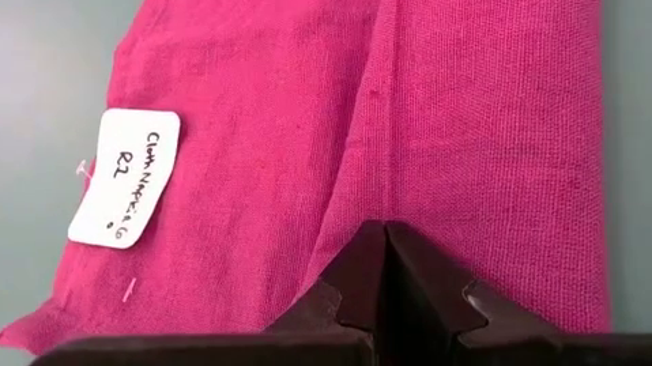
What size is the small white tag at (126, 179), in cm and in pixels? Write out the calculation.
Actual size ~ 5.1 cm
Edges: (106, 246), (147, 111)
Apparent size = sqrt((147 - 106)**2 + (246 - 111)**2) = 141 px
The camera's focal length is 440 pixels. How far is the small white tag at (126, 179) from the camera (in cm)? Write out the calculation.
Depth = focal length * actual size / apparent size = 440 * 5.1 / 141 = 15.9 cm
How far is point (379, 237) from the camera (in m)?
0.096
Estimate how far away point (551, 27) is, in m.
0.113
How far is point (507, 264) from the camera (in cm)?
10.1
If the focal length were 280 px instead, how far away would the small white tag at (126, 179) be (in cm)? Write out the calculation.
Depth = focal length * actual size / apparent size = 280 * 5.1 / 141 = 10.1 cm
